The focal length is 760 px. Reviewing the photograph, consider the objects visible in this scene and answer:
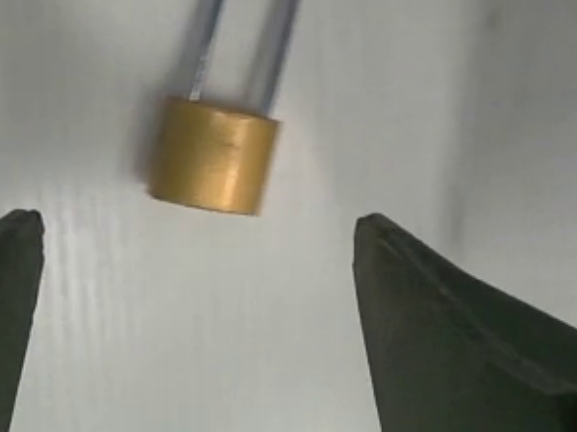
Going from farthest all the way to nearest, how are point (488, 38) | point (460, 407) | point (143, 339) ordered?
point (488, 38), point (143, 339), point (460, 407)

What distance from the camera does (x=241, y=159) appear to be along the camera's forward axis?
0.19m

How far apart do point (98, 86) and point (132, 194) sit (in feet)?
0.10

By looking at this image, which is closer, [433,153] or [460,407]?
[460,407]

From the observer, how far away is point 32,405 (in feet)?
0.67

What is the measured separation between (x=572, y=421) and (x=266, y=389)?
17.9cm

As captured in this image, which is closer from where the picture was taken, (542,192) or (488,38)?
(488,38)

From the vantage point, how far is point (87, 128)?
18.3 cm

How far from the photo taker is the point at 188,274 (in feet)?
0.69

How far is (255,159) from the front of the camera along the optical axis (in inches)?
7.70

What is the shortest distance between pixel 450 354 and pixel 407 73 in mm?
140

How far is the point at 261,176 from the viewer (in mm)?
199

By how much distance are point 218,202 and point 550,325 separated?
0.359 feet

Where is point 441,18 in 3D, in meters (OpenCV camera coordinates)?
(0.044, -0.058, 0.222)

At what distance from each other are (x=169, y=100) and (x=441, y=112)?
0.09 meters

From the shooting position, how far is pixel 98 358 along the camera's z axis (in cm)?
20.7

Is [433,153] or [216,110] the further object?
[433,153]

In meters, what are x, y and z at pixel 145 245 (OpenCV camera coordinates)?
(-0.038, 0.008, 0.202)

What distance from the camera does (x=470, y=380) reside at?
0.09 m

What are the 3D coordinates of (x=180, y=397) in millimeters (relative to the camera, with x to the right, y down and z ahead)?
(-32, 52, 225)

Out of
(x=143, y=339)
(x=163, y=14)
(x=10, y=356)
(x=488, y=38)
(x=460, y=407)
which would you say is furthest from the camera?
(x=488, y=38)

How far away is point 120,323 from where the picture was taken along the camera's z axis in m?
0.21

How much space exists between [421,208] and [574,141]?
6.4 cm
